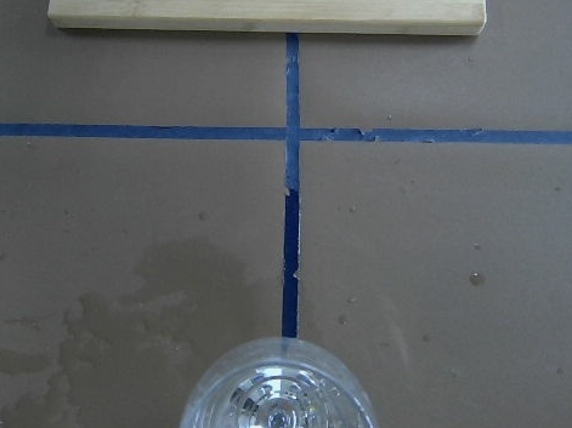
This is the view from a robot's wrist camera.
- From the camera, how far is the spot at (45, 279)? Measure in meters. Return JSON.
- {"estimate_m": 0.383}
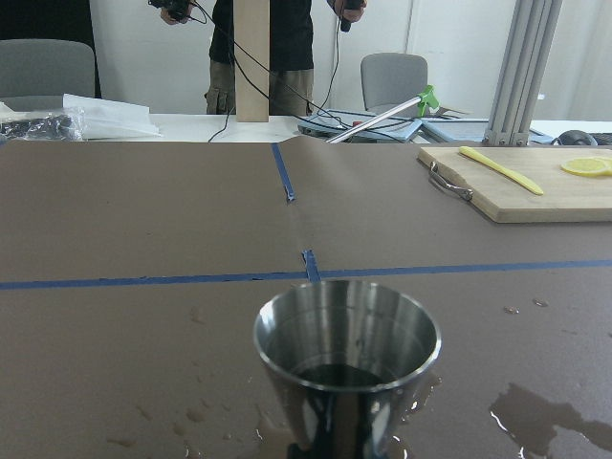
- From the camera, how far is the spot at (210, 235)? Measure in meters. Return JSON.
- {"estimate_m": 0.423}
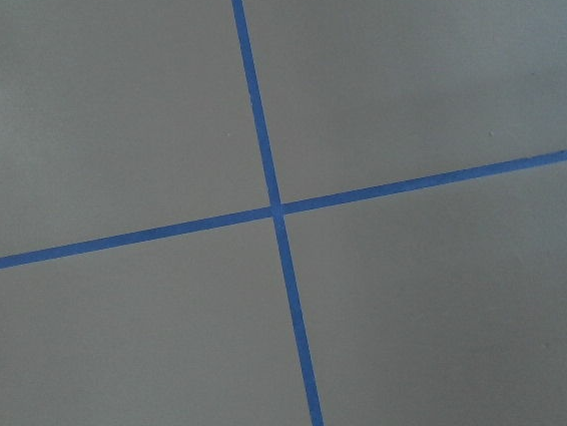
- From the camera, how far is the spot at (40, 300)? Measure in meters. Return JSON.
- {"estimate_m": 0.418}
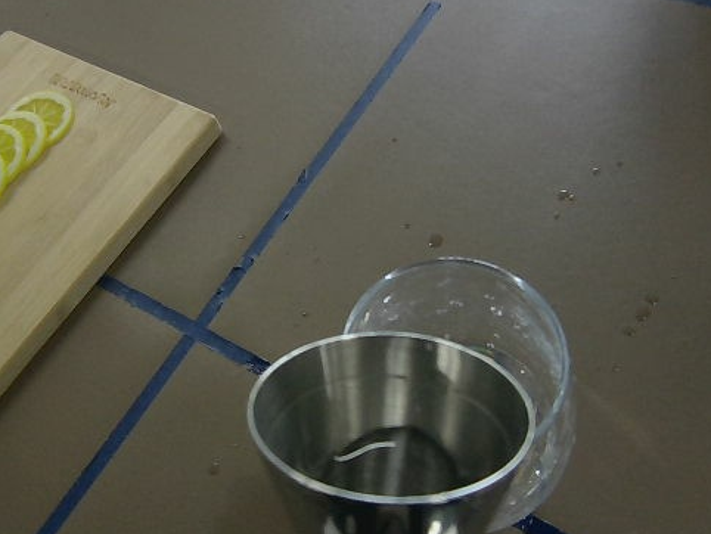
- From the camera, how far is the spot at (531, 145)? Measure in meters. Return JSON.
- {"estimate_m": 0.462}
